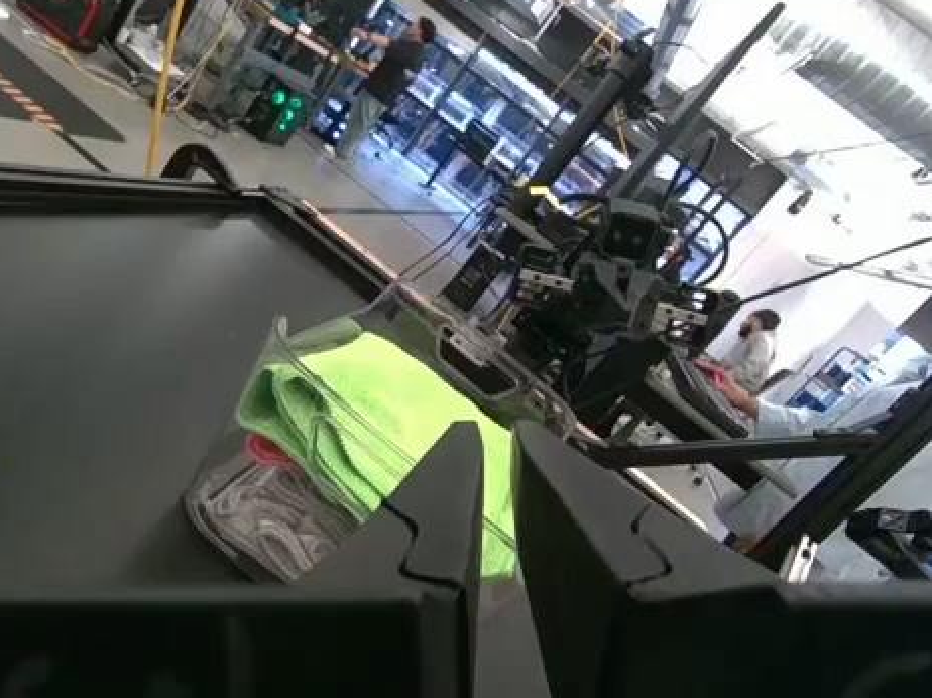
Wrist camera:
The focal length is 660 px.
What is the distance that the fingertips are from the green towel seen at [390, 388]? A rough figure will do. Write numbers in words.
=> Twenty-two centimetres.
